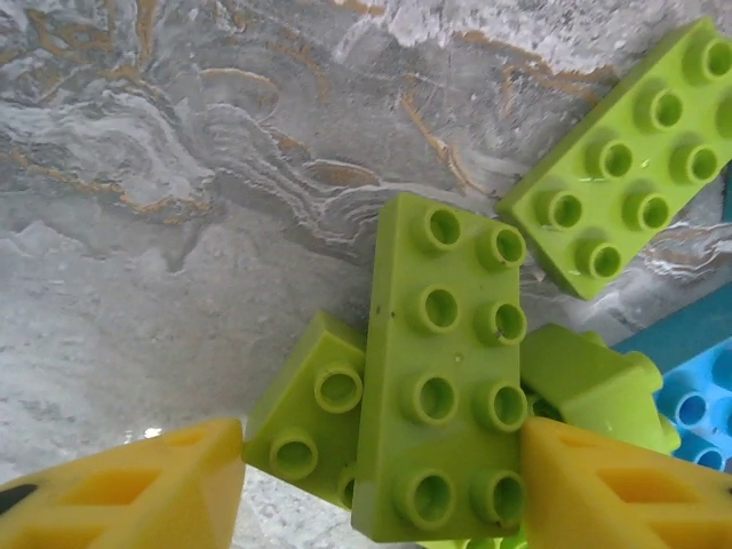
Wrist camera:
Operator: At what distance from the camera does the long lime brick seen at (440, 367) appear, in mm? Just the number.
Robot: 85
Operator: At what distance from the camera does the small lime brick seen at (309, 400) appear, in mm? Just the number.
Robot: 88
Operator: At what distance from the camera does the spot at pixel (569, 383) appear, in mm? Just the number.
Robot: 92
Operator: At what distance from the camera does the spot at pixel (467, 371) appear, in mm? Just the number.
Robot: 87
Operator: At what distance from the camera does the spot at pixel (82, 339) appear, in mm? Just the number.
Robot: 98
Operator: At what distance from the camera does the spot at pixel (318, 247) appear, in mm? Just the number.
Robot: 103
